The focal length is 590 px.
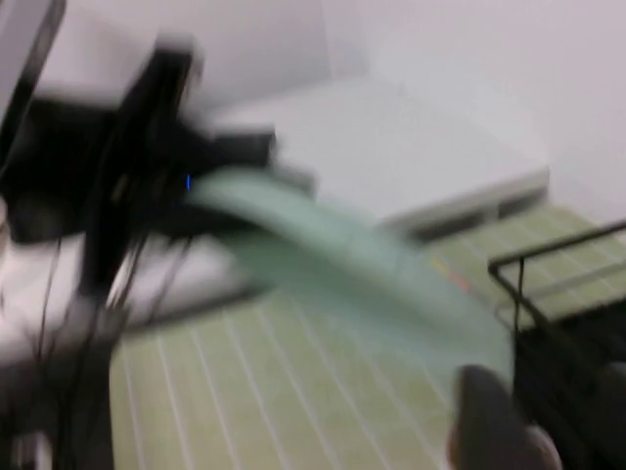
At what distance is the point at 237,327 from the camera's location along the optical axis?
0.668 metres

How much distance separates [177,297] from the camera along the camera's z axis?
0.734 metres

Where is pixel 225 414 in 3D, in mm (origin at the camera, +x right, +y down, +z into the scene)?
(-81, 158, 566)

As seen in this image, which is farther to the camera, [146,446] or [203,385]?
[203,385]

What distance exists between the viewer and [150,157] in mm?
261

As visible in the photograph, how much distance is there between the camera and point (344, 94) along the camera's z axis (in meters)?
1.192

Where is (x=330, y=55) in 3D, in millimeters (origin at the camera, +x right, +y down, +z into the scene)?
(42, -424, 1312)

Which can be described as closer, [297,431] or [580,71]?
[297,431]

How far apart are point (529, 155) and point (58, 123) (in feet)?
2.593

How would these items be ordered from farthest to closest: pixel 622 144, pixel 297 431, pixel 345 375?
pixel 622 144
pixel 345 375
pixel 297 431

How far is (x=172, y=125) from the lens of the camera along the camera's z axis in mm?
260

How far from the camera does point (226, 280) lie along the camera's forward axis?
75.2cm

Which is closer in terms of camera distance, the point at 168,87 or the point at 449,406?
the point at 168,87

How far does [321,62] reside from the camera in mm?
1316

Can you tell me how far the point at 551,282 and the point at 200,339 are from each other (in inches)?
15.54

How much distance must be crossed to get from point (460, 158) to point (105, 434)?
24.79 inches

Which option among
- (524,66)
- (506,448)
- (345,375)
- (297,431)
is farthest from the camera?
(524,66)

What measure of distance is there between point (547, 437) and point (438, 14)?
75.2 centimetres

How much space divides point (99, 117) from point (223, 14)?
3.273 feet

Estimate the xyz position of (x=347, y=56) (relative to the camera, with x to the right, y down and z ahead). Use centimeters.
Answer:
(8.0, -42.1, 130.7)

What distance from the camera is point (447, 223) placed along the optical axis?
0.852 m

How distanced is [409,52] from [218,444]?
85.5cm

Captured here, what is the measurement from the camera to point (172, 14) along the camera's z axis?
1.116 meters
